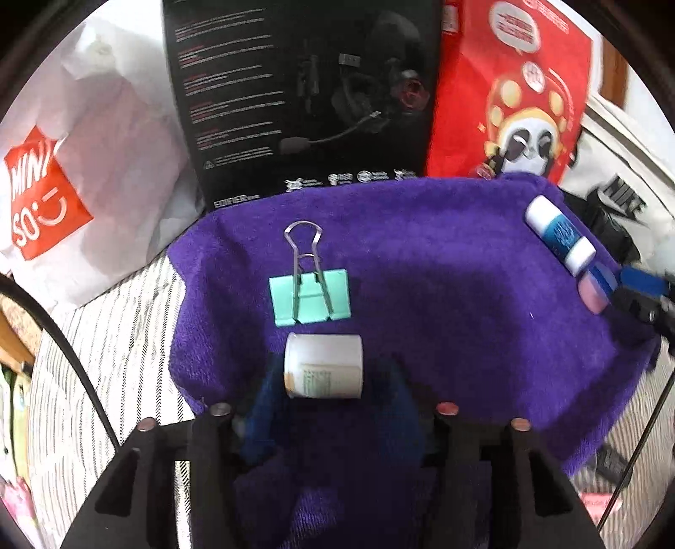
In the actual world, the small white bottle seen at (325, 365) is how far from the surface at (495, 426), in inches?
roughly 2.7 inches
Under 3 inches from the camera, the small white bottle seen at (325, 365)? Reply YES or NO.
NO
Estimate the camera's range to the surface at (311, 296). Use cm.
roughly 13.7 centimeters
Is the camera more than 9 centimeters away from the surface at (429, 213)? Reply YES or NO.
YES
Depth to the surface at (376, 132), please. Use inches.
roughly 7.2 inches
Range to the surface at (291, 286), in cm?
roughly 13.4 centimeters
